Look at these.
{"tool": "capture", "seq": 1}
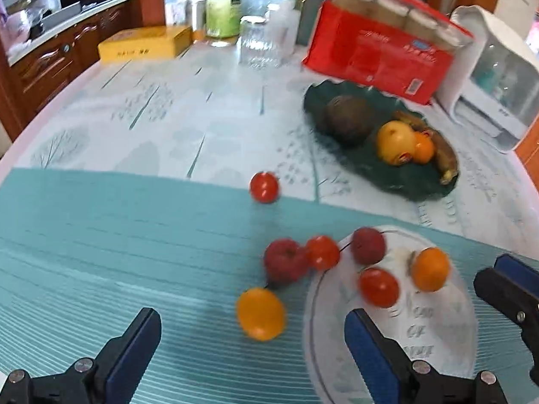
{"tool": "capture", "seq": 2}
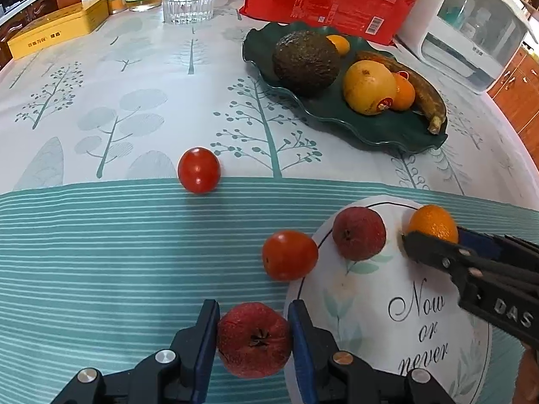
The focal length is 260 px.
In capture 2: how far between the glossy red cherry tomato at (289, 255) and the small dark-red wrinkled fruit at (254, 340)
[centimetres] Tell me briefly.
It comes to 5.0 centimeters.
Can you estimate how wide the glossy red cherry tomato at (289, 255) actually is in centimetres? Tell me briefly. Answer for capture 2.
Maybe 3.0 centimeters.
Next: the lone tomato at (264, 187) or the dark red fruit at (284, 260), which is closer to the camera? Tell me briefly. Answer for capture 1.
That would be the dark red fruit.
